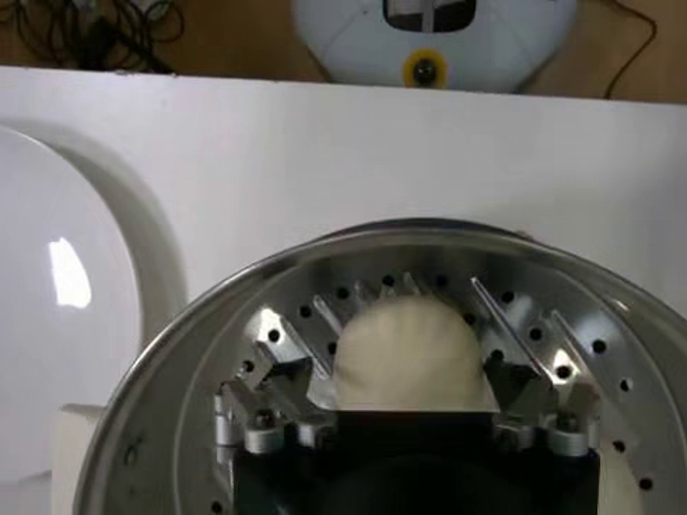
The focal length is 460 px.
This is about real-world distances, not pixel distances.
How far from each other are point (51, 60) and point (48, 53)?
19 millimetres

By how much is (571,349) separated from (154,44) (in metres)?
1.21

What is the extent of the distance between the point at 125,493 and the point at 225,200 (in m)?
0.24

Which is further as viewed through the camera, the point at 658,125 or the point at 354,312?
the point at 658,125

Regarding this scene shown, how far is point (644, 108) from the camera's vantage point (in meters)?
0.35

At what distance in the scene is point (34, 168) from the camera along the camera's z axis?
414 millimetres

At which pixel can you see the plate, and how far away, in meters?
[9,281], 0.442 meters

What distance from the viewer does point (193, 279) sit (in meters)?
0.42

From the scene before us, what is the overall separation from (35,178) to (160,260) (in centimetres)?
12.7

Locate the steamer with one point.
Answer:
(207,322)

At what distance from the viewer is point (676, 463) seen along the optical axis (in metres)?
0.22

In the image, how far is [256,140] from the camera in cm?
39.8

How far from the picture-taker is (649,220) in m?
0.35

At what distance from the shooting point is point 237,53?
1.11 meters

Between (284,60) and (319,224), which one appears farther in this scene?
(284,60)

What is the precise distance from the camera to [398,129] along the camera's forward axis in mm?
379

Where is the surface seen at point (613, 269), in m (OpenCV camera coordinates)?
(0.224, 0.010, 0.362)

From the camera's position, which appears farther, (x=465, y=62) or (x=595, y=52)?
(x=595, y=52)

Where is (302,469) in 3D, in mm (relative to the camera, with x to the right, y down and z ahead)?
(-12, 62, 135)
